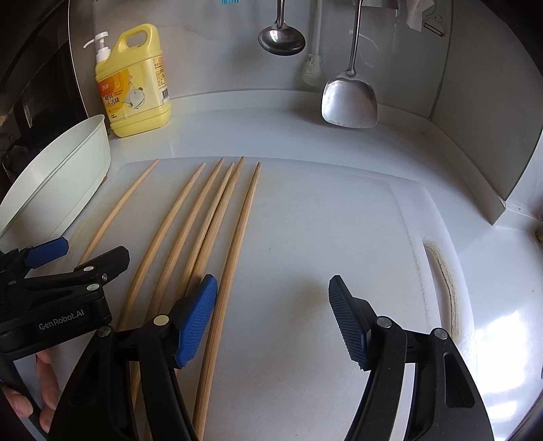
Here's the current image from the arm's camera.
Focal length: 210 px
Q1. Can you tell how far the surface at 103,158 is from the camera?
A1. 206mm

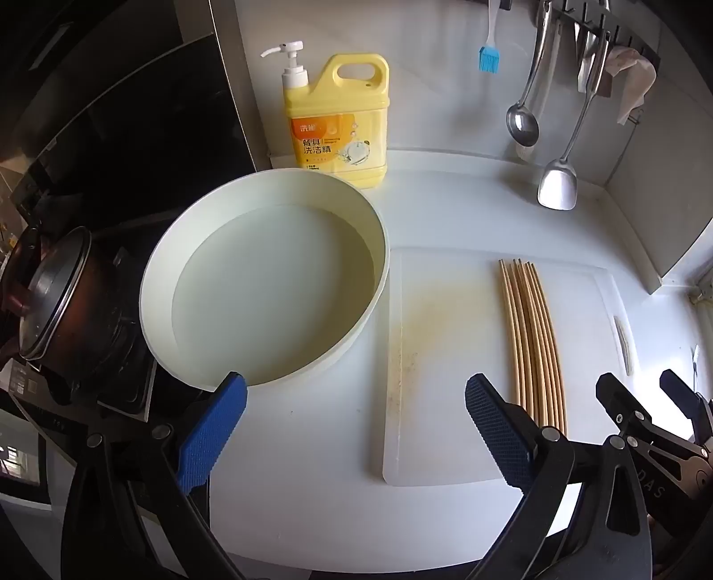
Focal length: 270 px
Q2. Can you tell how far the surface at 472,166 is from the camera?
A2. 431mm

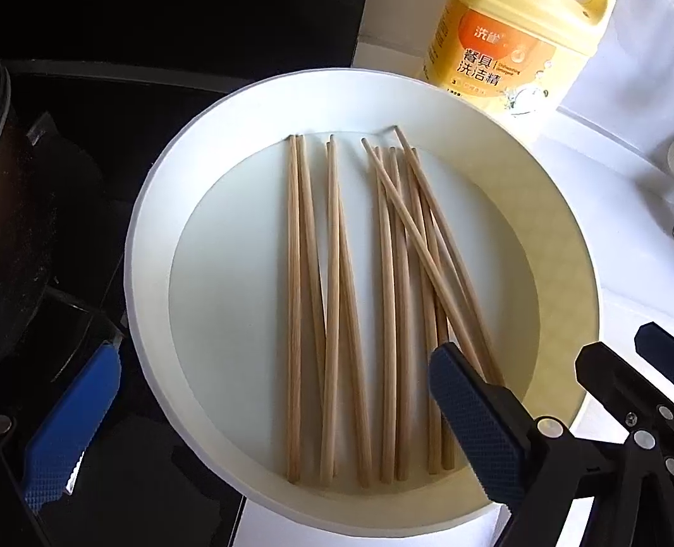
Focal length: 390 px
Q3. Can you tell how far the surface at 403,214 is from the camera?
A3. 266mm

